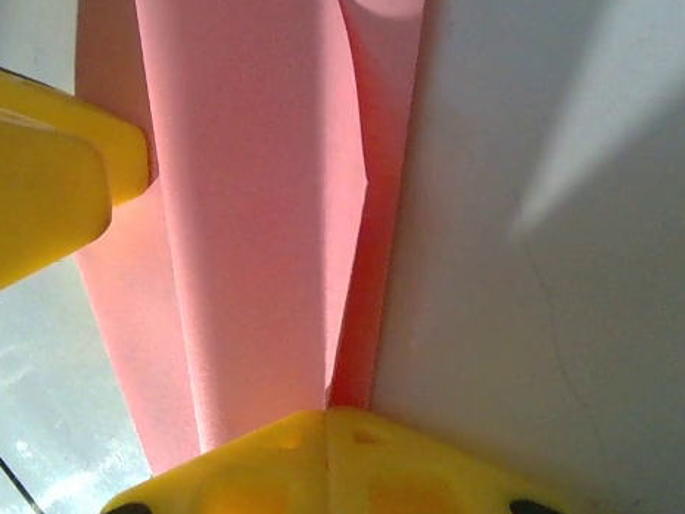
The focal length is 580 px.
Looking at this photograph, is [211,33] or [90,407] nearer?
[211,33]

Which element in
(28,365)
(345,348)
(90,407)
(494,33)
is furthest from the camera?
(28,365)

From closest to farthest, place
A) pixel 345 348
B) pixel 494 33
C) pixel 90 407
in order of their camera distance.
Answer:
pixel 494 33, pixel 345 348, pixel 90 407

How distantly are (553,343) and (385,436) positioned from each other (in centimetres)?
2.5

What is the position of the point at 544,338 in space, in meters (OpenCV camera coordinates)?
(0.026, 0.010, 0.078)

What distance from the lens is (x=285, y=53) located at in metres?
0.09

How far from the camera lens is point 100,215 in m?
0.09

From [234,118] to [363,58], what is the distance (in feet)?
0.09

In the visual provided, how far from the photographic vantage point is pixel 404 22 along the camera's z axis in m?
0.08

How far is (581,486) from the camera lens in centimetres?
7.8

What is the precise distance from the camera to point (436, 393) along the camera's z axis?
0.09 meters

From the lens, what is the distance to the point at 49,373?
0.561 feet

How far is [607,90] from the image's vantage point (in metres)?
0.07

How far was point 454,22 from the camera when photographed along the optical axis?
0.08 m

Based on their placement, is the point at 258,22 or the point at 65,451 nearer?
the point at 258,22

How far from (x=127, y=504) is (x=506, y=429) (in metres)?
0.05

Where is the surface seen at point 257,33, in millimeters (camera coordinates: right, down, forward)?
(-14, -37, 93)

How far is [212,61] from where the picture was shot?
98mm

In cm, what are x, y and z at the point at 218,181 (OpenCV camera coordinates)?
(-2.2, -1.3, 10.2)

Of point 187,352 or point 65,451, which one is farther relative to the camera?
point 65,451

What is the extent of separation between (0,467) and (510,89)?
0.22 metres

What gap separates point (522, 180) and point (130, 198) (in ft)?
0.28
